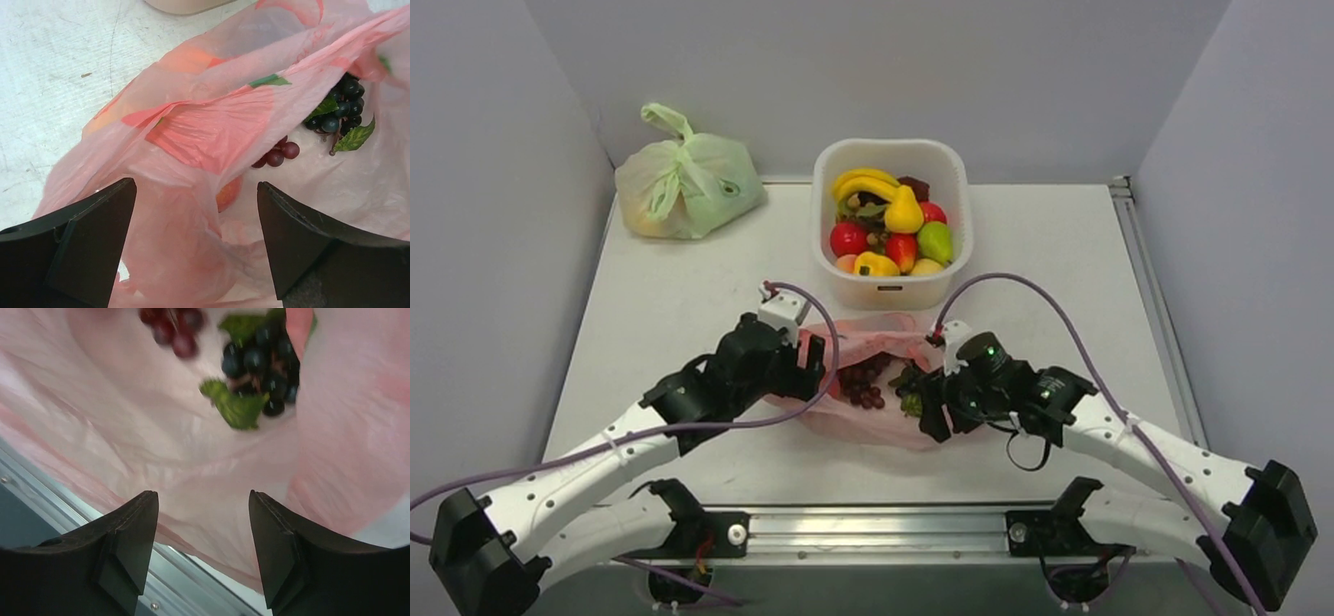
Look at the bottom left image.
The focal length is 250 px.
[request] The aluminium rail at 32,488 is how far from the camera? No need to be exact.
[reply] About 31 centimetres from the camera.
[request] Of the two, the surface at 237,462 and the surface at 149,501, which is closest to the camera?
[reply] That would be the surface at 149,501.
[request] Can you measure the surface at 237,462 to the aluminium rail at 32,488? No need to be exact.
[reply] My estimate is 25 centimetres.
[request] Estimate the camera's range to the surface at 295,371. No need to be exact.
[reply] 17 centimetres from the camera.
[request] What is the depth value of the surface at 46,365? No need to be exact.
[reply] 25 centimetres.
[request] Roughly how far is the surface at 295,371 from the surface at 149,501 in the actual scene? No need to be exact.
[reply] I get 13 centimetres.
